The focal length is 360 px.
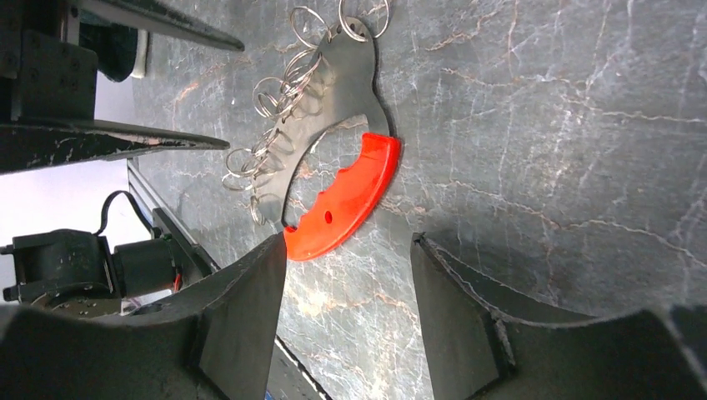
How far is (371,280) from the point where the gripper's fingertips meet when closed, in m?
0.040

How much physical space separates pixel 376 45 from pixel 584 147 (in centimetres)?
9.4

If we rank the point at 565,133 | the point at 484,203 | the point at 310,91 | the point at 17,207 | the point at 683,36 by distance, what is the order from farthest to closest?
the point at 17,207, the point at 310,91, the point at 484,203, the point at 565,133, the point at 683,36

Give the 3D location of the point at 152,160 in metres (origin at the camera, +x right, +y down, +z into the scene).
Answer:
(-0.277, -0.057, 0.500)

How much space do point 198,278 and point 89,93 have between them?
0.736 feet

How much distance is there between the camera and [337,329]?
0.687 ft

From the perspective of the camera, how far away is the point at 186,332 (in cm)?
6.1

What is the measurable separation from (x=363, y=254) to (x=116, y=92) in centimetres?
59.9

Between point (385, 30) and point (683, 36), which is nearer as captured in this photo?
point (683, 36)

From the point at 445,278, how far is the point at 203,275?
0.322 m

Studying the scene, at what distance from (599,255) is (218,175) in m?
0.290

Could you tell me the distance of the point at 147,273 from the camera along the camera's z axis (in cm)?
39.4

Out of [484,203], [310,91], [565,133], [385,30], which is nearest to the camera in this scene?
[565,133]

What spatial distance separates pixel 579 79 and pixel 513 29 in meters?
0.027

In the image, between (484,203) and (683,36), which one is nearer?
(683,36)

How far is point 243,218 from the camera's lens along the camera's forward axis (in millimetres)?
289

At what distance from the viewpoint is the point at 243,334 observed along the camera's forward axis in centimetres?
9.2

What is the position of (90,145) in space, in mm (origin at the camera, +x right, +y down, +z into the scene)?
(-118, -25, 161)

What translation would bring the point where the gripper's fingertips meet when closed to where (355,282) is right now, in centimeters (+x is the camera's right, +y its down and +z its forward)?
(0.4, 2.6, 4.0)

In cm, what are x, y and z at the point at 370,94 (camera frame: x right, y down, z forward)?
(0.9, -4.9, 16.4)

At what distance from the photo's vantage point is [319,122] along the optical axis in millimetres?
196

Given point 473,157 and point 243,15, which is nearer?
point 473,157

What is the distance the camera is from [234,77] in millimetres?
269

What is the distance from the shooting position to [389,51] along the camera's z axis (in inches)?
6.00

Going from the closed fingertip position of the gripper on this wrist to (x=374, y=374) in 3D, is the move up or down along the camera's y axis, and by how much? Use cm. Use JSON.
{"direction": "down", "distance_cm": 7.4}

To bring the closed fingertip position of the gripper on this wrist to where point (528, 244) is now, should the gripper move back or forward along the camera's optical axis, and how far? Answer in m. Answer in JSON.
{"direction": "back", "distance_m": 0.031}

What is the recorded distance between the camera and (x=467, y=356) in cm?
7.9
